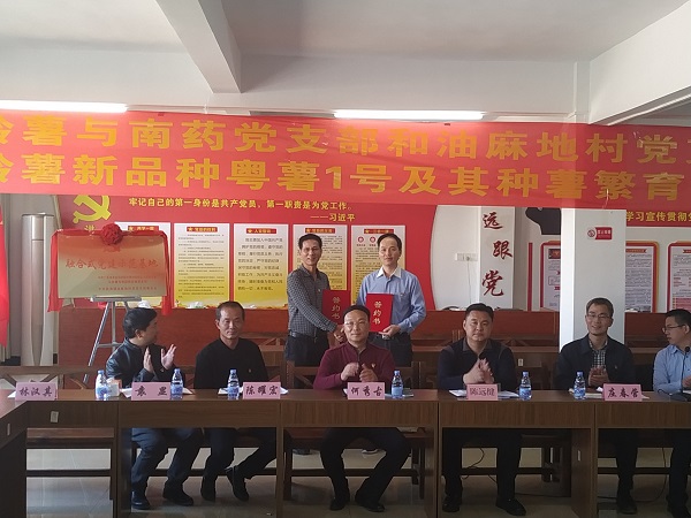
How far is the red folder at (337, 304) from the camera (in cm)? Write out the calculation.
Opposite edges: (336, 289), (336, 324)
True size: about 25.5 cm
Apparent size = 324 - 289 = 35 px
Focal length: about 480 px
Distance = focal length * true size / apparent size = 480 * 25.5 / 35 = 349.7 cm
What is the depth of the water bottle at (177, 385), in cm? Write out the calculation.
Opposite edges: (177, 368), (177, 398)
True size: about 17.0 cm
Apparent size = 398 - 368 = 30 px
Distance = focal length * true size / apparent size = 480 * 17.0 / 30 = 272.0 cm
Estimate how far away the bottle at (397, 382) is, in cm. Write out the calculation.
Opposite edges: (397, 369), (397, 398)
True size: about 15.7 cm
Apparent size = 398 - 369 = 29 px
Distance = focal length * true size / apparent size = 480 * 15.7 / 29 = 259.9 cm
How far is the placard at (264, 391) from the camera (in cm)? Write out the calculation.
Opposite edges: (242, 390), (281, 390)
True size: about 21.3 cm
Apparent size = 281 - 242 = 39 px
Distance = focal length * true size / apparent size = 480 * 21.3 / 39 = 262.2 cm
